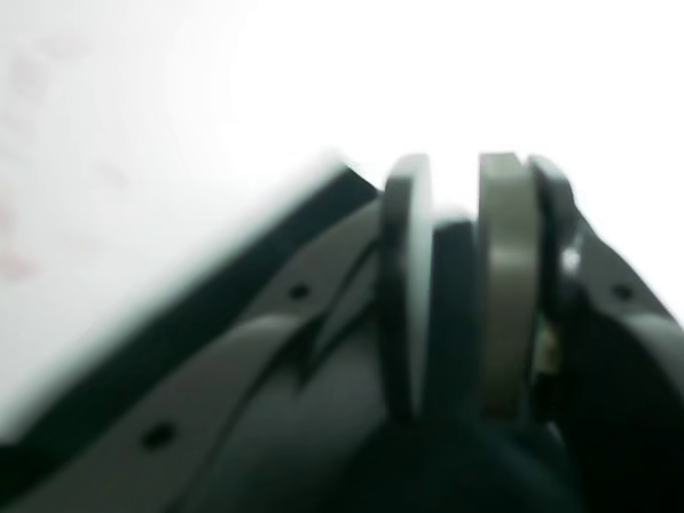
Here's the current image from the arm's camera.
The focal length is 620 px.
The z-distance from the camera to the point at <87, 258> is 12.5in.
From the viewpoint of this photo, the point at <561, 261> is 3.2in away.
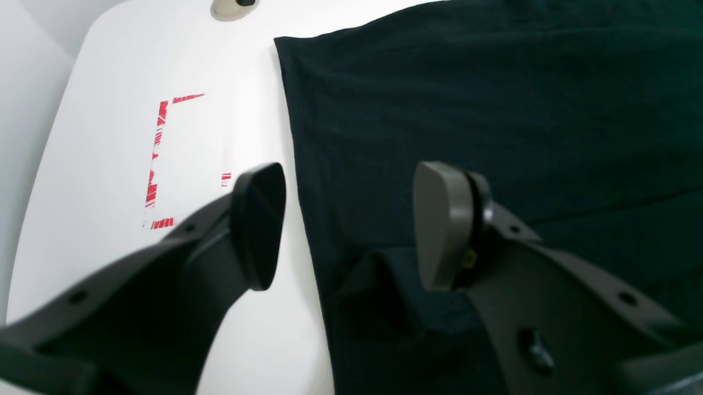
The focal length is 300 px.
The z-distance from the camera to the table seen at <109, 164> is 12.3in.
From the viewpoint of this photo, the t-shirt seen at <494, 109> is 10.1in away.
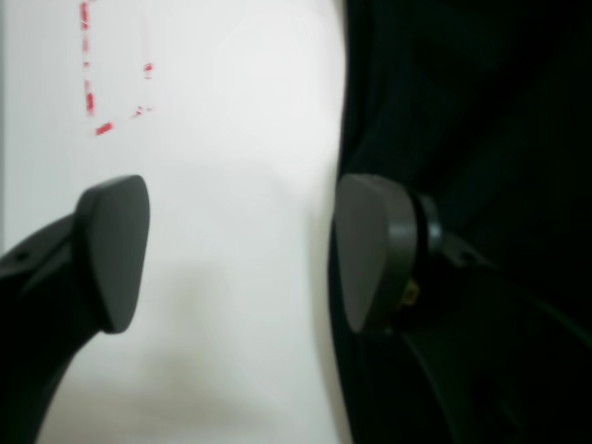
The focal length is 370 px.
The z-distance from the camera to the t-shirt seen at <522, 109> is 7.0in.
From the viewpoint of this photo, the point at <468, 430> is 3.0in away.
